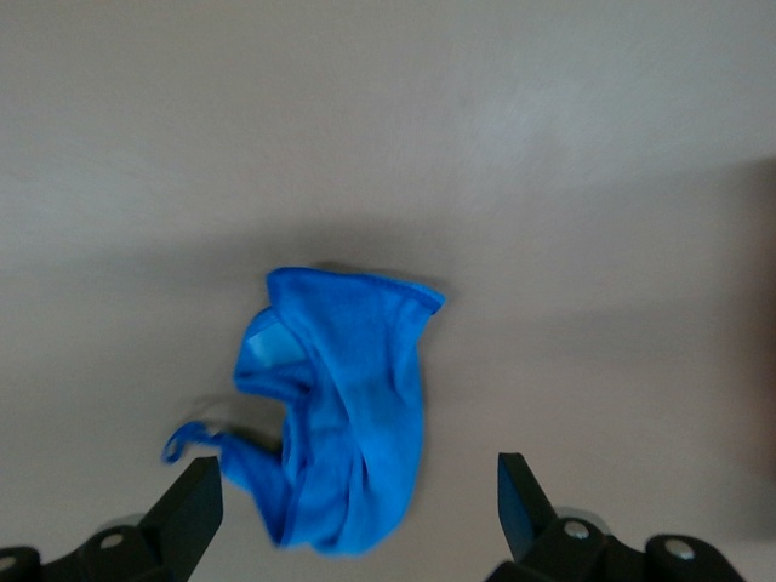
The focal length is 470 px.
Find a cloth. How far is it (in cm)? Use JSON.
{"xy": [332, 348], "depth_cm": 25.6}
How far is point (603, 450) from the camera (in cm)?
29.5
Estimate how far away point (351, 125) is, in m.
0.259
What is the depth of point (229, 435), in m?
0.295
